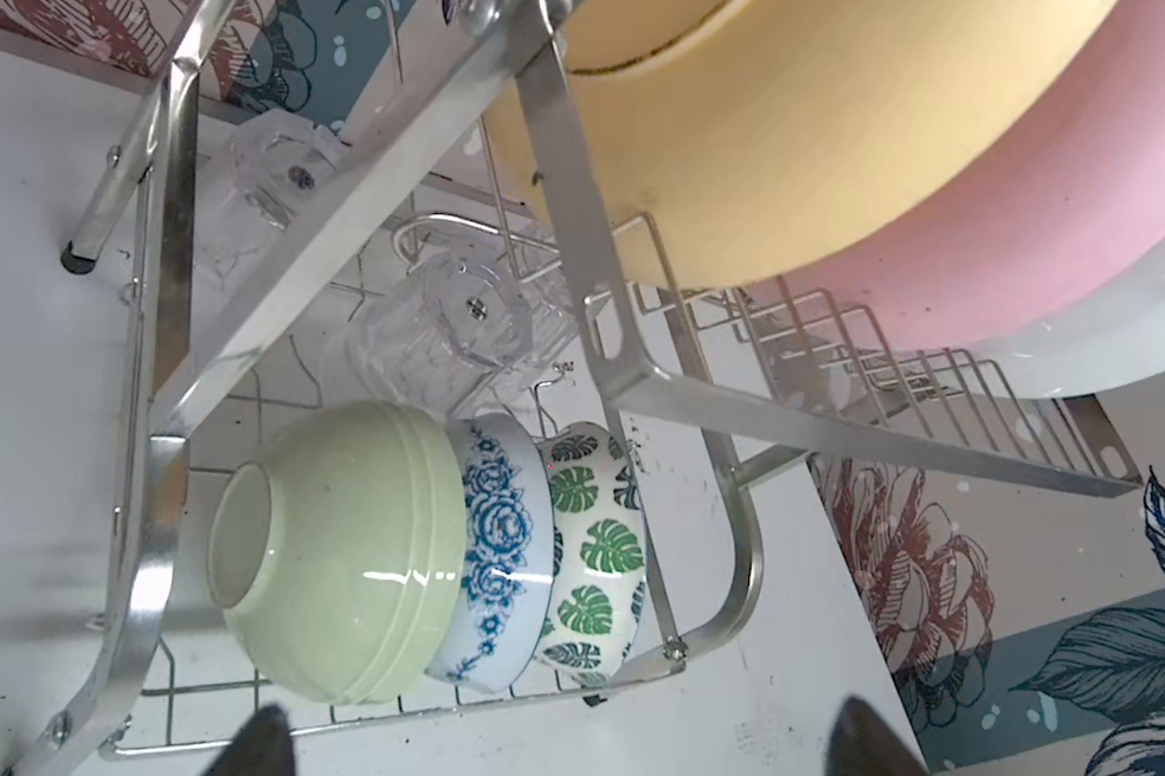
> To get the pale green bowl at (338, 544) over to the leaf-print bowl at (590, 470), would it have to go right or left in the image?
Right
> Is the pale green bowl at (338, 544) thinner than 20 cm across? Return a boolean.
True
